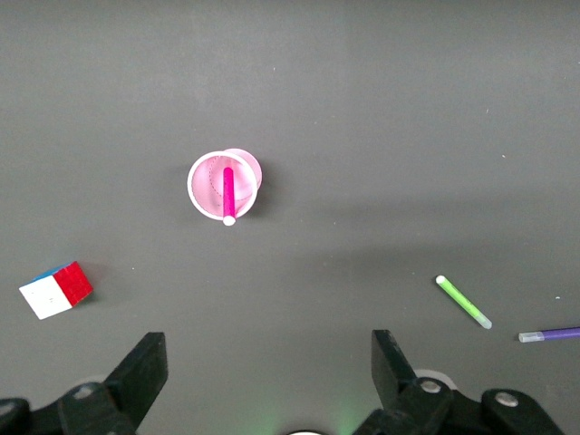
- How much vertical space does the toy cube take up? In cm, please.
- ~6.1 cm.
